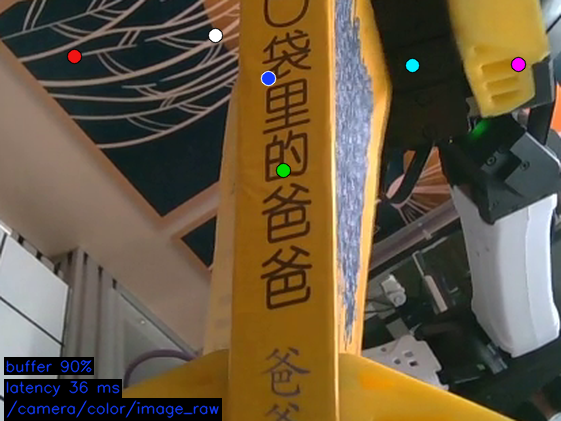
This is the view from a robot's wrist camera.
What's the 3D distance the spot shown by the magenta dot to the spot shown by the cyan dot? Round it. 6 centimetres.
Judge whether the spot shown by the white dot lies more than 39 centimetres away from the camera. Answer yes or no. Yes.
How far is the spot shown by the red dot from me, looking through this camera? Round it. 58 centimetres.
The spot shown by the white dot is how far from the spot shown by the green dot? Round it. 57 centimetres.
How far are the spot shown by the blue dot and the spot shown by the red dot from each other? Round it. 57 centimetres.
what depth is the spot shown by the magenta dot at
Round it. 18 centimetres.
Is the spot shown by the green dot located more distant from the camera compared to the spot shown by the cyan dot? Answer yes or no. No.
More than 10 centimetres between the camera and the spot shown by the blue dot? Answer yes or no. No.
